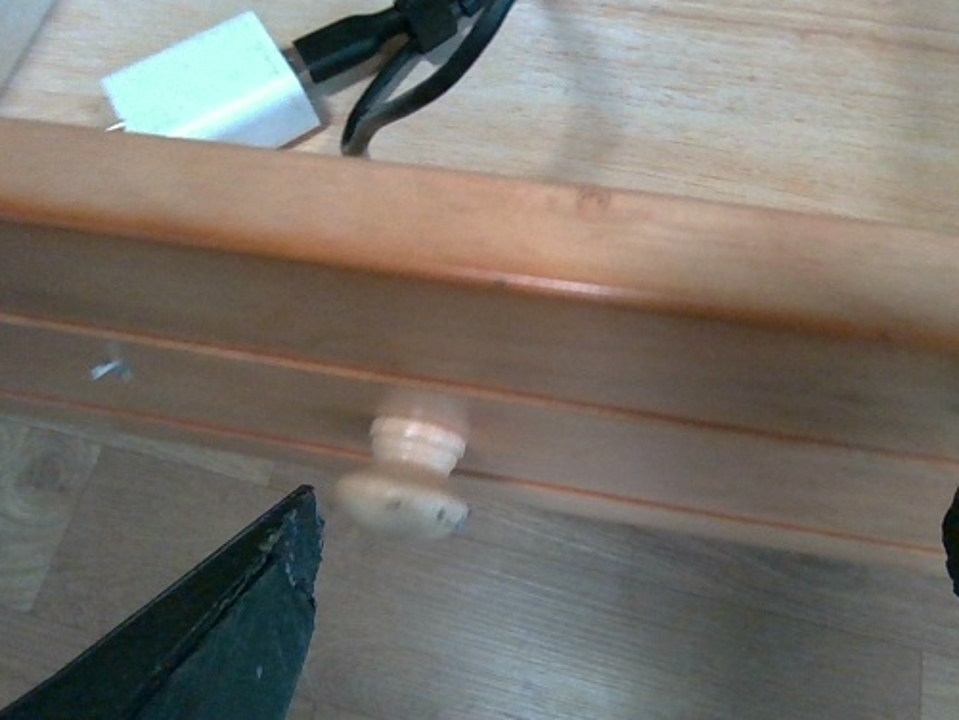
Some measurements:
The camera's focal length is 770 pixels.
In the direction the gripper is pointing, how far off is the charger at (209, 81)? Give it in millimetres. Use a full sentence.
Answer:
Depth-wise, along the approach, the charger at (209, 81) lies in front of the fingers by 136 millimetres.
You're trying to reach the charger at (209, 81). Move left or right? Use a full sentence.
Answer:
Aligning the TCP with the charger at (209, 81) requires a shift to the left.
